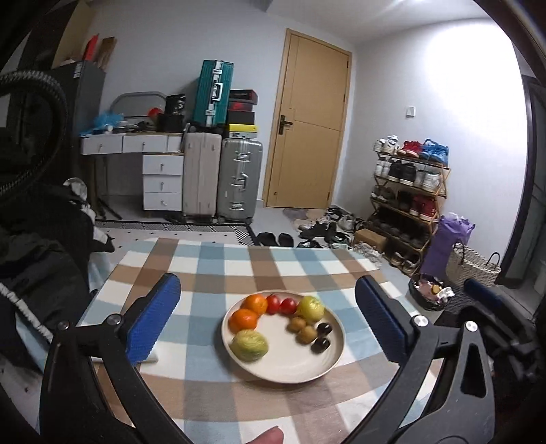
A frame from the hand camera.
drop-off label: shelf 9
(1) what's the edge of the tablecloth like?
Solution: trimmed with little white pom-poms
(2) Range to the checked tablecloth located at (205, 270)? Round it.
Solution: 51cm.
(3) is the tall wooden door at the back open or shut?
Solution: shut
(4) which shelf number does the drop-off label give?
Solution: shelf 9
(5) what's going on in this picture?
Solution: a gripper is hovering over a table with a round dish of assorted fruit and veg, in a room with suitcases, a door and a shoe rack behind.
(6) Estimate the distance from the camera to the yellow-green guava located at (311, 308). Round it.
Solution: 37cm.
